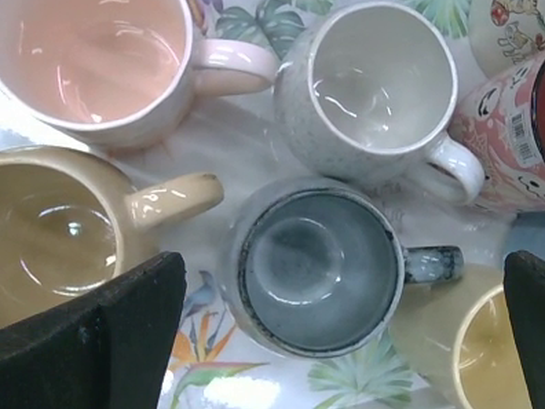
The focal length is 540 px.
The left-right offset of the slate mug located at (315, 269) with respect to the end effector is 2cm to the left.
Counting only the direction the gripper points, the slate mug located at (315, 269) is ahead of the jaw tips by 10cm.
